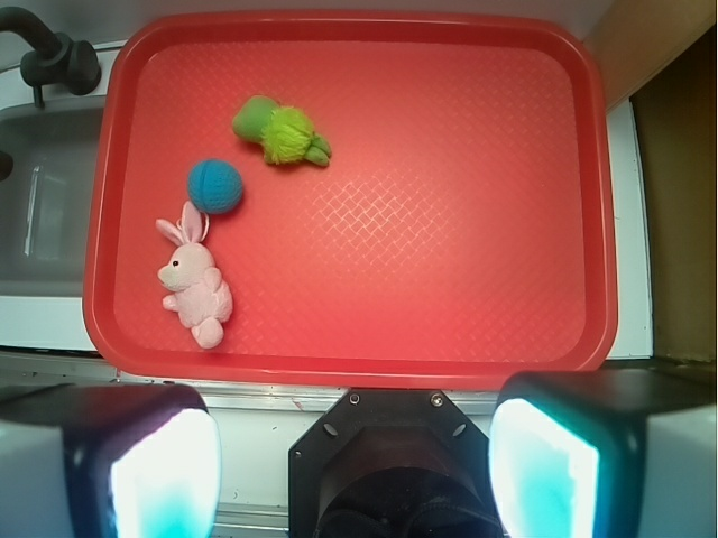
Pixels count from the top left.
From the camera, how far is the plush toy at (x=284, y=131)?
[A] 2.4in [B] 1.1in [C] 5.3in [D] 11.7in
D
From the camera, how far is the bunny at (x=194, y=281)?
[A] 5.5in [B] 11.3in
B
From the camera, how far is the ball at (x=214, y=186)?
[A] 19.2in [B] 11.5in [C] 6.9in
B
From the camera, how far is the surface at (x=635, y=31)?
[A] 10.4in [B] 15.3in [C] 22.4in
A
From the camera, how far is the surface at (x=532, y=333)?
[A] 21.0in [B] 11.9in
B
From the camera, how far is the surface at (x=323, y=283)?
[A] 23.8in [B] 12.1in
B
